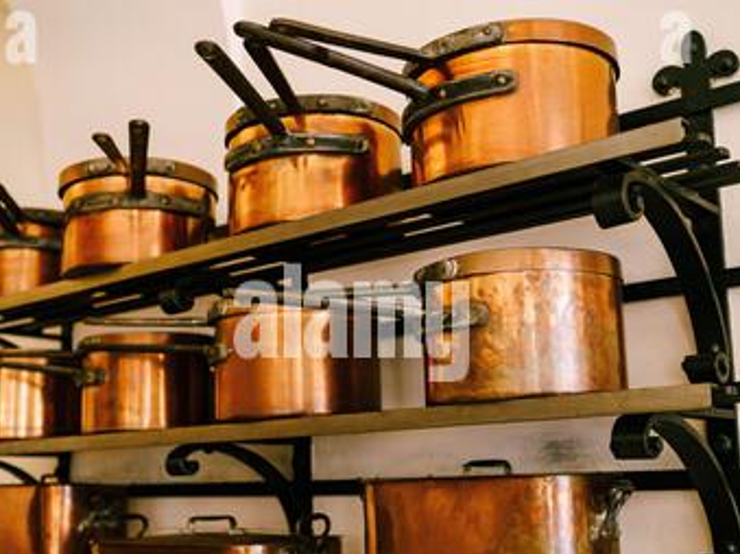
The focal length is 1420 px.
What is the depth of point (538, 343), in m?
1.751
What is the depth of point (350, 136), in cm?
200.2
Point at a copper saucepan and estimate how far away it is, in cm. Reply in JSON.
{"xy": [481, 86], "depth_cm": 177.4}
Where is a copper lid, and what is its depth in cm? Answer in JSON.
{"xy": [518, 38], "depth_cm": 176.8}
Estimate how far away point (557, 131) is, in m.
1.767
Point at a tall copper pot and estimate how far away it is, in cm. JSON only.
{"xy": [494, 544], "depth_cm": 177.4}
